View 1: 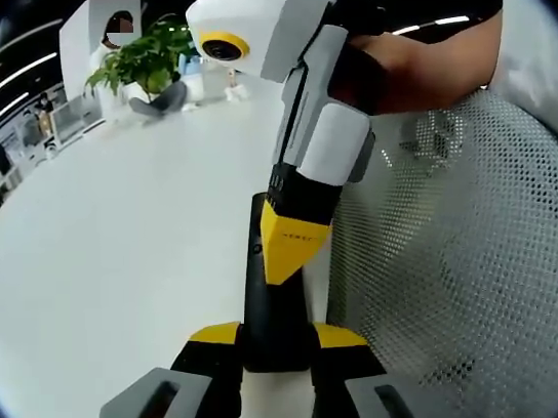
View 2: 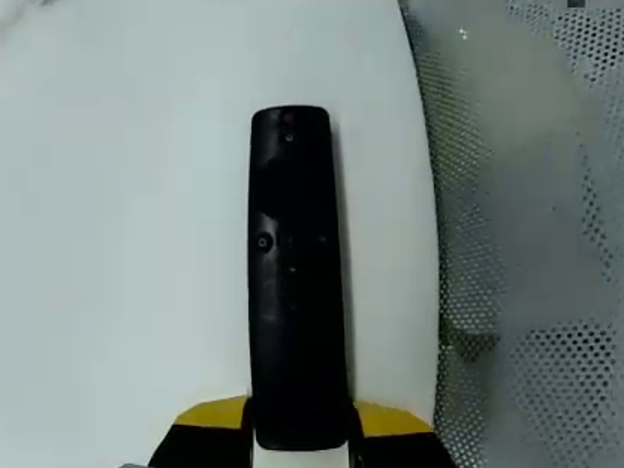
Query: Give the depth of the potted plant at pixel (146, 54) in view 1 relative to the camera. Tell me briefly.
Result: Its depth is about 40.0 cm.
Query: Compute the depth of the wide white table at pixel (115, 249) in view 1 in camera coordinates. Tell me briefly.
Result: That's 16.6 cm.
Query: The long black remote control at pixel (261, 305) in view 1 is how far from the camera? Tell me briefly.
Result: Roughly 11.6 cm.
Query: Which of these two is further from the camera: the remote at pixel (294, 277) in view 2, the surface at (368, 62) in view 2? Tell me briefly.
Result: The surface at (368, 62) in view 2, by depth.
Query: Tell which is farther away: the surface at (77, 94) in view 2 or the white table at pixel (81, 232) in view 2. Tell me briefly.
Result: I think the surface at (77, 94) in view 2.
